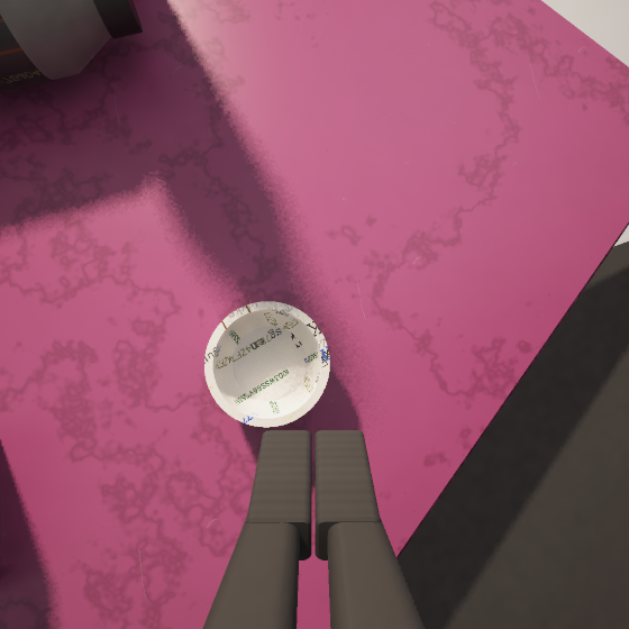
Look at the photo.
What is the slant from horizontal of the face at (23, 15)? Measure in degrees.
51°.
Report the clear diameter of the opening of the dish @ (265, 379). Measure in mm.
44 mm.
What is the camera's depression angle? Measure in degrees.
82°.
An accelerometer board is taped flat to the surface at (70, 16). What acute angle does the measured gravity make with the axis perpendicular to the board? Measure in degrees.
64°.
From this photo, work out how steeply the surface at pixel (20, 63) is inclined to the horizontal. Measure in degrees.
86°.
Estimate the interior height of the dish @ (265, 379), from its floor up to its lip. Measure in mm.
18 mm.
